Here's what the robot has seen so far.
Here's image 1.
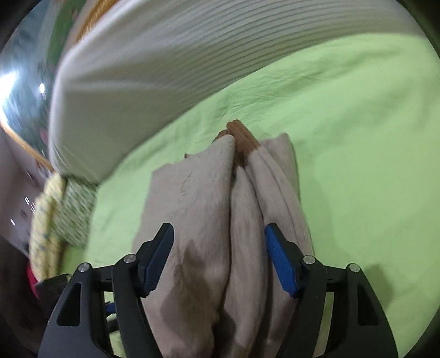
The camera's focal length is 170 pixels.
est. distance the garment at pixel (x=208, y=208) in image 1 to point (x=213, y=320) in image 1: 90 millimetres
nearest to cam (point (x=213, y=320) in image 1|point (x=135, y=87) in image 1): point (x=213, y=320) in image 1
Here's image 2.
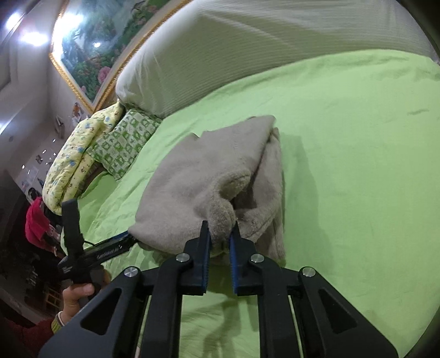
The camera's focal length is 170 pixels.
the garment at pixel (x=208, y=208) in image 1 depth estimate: 134 millimetres
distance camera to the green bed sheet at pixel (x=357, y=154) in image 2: 161 millimetres
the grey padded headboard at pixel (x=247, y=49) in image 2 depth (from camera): 384 millimetres
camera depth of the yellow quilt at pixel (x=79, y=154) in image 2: 541 millimetres
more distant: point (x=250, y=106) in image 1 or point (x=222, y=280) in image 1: point (x=250, y=106) in image 1
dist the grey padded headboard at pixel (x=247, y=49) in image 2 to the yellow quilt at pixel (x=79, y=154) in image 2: 747 millimetres
